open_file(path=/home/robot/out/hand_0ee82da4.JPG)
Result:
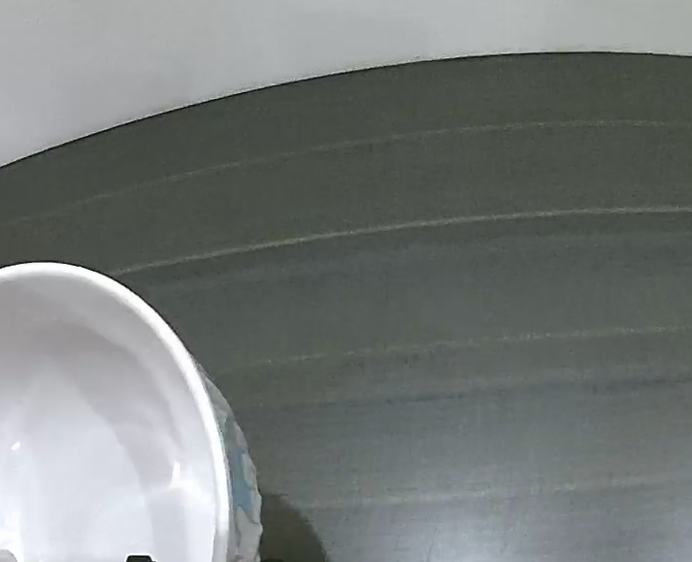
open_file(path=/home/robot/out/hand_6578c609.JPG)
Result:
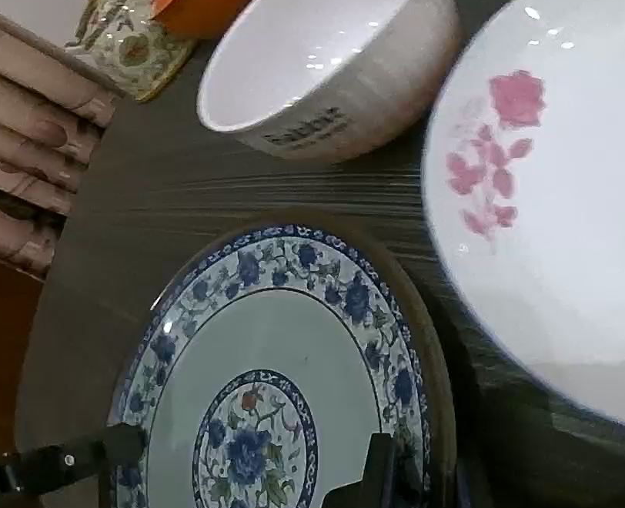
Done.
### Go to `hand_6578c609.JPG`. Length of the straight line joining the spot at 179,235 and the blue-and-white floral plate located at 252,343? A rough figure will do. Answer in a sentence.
A string stretched from the spot at 179,235 to the blue-and-white floral plate located at 252,343 would measure 13 cm.

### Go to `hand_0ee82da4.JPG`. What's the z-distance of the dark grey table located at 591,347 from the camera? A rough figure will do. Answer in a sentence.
The estimated depth of the dark grey table located at 591,347 from the camera is 28 cm.

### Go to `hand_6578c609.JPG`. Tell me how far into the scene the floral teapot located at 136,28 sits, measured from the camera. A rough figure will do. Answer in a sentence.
The camera is separated from the floral teapot located at 136,28 by 40 cm.

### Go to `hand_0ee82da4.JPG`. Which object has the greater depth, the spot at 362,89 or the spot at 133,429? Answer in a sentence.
Of the spot at 362,89 and the spot at 133,429, the one sitting further away is the spot at 362,89.

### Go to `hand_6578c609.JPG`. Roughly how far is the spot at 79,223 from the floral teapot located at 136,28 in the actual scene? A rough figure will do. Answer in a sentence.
A straight line from the spot at 79,223 to the floral teapot located at 136,28 would be 21 cm long.

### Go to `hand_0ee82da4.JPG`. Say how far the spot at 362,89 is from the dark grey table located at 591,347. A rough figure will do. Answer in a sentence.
The 3D distance between the spot at 362,89 and the dark grey table located at 591,347 comes to 23 cm.

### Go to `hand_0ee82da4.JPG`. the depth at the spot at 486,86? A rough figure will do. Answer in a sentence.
Judging by eye, the spot at 486,86 is 38 cm from the camera.

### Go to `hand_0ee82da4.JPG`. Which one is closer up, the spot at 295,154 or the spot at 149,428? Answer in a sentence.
The nearer to the camera, of the spot at 295,154 and the spot at 149,428, is the spot at 149,428.

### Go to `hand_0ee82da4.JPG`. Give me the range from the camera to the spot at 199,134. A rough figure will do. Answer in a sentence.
The spot at 199,134 has a depth from the camera of 41 cm.

